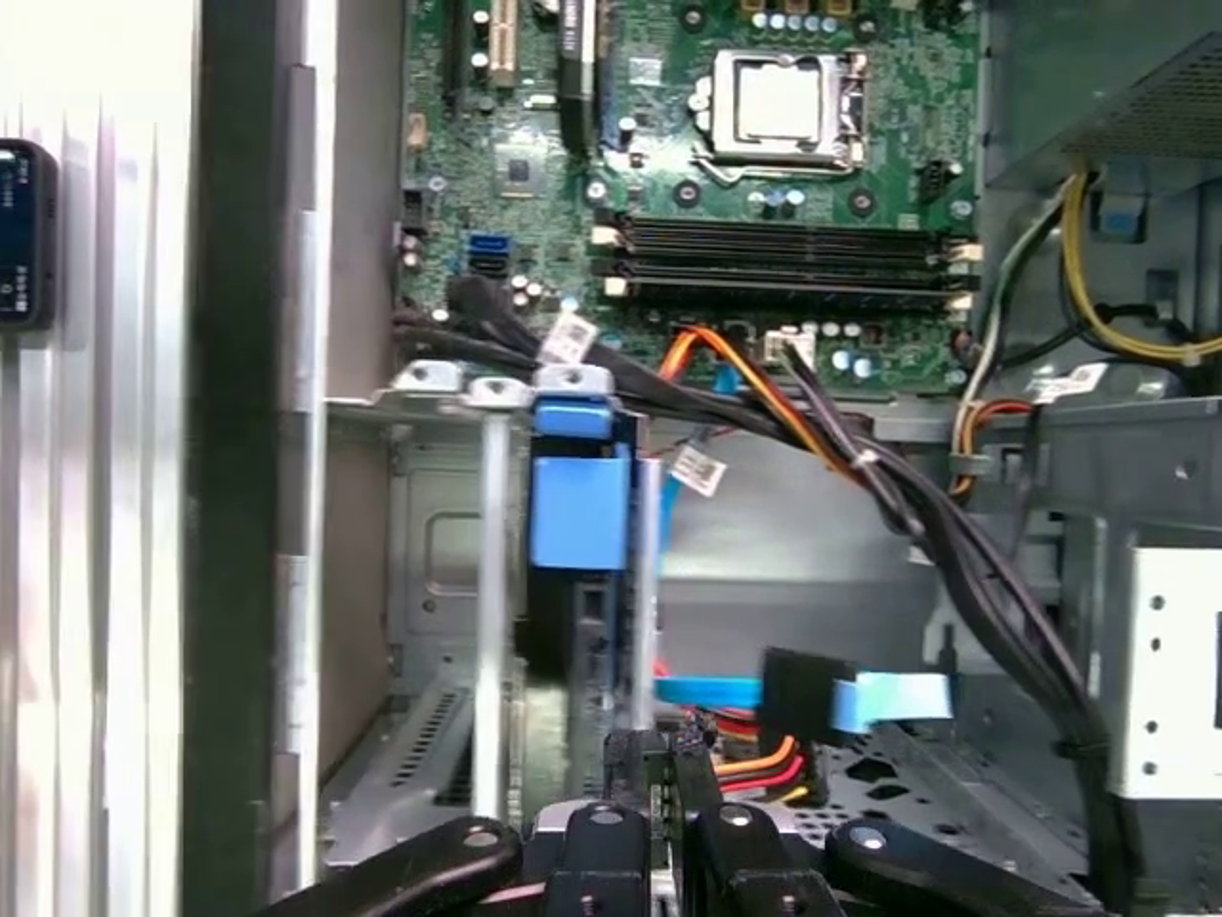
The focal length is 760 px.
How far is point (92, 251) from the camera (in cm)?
33.0
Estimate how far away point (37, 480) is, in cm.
33.1
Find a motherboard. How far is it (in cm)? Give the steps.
Location: (739, 167)
Edge pixels: (403, 198), (974, 198)
Apparent span = 974 - 403 = 571 px
True span: about 24.3 cm
Distance from the camera = focal length * true span / apparent span = 760 * 24.3 / 571 = 32.3 cm
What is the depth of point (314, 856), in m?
0.17
